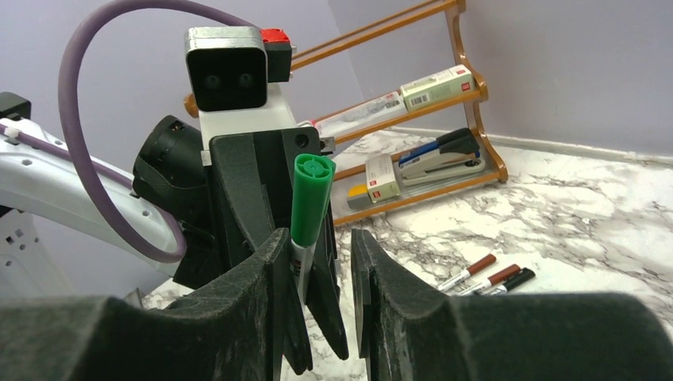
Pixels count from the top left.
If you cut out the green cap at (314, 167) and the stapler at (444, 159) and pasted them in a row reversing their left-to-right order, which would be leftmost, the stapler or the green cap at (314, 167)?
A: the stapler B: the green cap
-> A
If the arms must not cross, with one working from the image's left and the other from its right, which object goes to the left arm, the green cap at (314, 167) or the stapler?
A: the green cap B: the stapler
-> A
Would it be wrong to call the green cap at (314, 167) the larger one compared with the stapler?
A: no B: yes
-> B
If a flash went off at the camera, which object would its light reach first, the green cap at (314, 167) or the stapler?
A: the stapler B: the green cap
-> B
